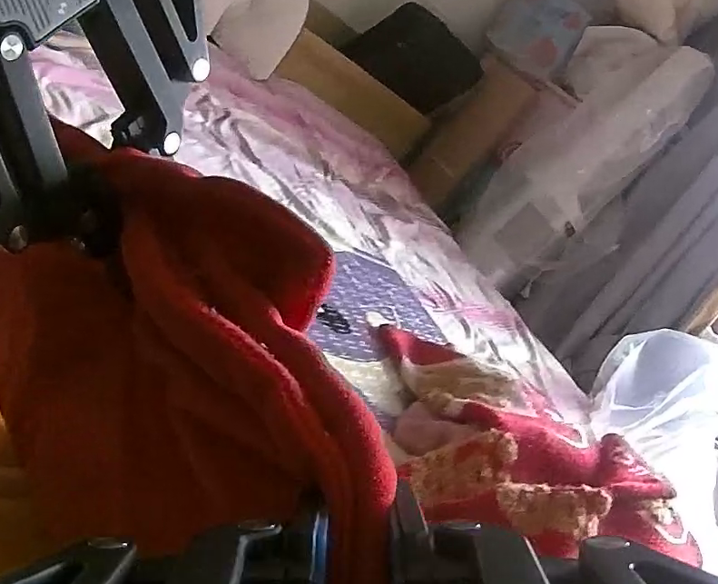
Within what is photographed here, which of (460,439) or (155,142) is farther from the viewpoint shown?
(460,439)

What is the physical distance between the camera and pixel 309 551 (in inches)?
3.78

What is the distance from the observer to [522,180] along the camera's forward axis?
1.822 m

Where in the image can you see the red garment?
(172, 380)

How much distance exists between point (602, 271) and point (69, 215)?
1798mm

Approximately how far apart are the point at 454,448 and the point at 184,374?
1.500 ft

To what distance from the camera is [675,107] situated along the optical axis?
1743 millimetres

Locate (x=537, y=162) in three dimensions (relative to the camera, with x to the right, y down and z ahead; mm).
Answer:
(494, -363, 1817)

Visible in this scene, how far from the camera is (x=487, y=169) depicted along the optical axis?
1.926 metres

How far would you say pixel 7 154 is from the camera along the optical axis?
0.168 m

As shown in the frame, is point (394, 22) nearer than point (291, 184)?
No

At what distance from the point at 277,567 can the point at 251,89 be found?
136.6cm

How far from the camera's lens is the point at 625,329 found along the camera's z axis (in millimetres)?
1769

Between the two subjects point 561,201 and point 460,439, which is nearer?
point 460,439

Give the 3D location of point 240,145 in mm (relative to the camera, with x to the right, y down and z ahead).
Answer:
(-185, -231, 1042)

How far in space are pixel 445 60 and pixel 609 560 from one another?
6.356 ft

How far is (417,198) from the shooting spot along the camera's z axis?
1761 mm

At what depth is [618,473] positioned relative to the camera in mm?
613
